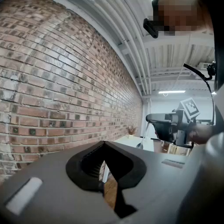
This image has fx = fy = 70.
Prompt: camera to pixel [129, 109] distance pls
In centimetres, please. Digits only.
Response: 166

Prompt: Please determine whether pixel [150, 91] is closer to the camera than pixel [78, 141].
Response: no

Prompt: how far between pixel [116, 87] and pixel [129, 109]
In centimetres, please. Digits only.
Response: 79

